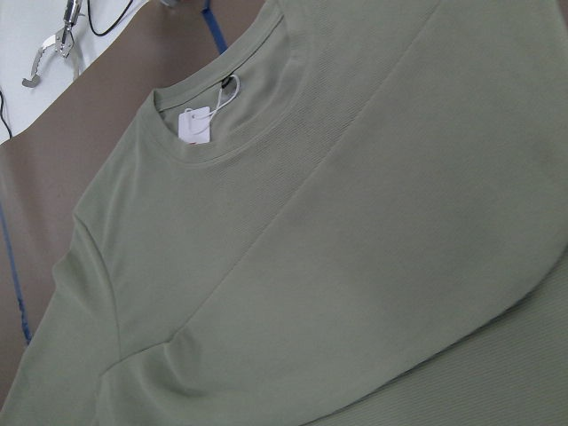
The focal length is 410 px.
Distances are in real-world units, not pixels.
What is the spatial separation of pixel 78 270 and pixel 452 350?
40.3cm

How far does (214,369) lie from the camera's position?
1.211ft

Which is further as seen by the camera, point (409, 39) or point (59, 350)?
point (59, 350)

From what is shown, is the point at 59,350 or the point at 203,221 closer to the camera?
the point at 203,221

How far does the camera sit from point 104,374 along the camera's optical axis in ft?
1.436

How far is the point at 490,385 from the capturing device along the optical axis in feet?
0.878

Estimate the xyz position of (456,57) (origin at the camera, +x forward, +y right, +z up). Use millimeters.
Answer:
(292, 122, 110)

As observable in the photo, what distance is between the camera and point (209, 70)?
39.9 cm

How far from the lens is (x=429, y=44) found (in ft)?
0.990

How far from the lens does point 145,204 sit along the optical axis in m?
0.429

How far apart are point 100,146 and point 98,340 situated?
21.6 centimetres

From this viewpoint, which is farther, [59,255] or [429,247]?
[59,255]

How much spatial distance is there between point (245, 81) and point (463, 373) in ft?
0.970

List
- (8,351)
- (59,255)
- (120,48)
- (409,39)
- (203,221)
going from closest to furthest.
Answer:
1. (409,39)
2. (203,221)
3. (120,48)
4. (59,255)
5. (8,351)

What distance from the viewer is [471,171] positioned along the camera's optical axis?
28.1 centimetres

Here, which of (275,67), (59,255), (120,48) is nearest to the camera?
(275,67)

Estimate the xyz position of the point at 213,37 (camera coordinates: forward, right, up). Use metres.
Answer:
(0.400, -0.070, 0.170)

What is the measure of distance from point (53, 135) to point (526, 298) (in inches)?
20.90

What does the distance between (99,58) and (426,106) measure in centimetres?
37.9

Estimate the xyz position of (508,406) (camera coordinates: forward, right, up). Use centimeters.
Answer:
(26.3, 14.3, -12.5)

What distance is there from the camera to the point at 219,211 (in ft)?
1.256

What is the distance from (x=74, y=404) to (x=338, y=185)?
0.394 meters

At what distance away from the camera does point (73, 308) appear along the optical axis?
47.3 centimetres
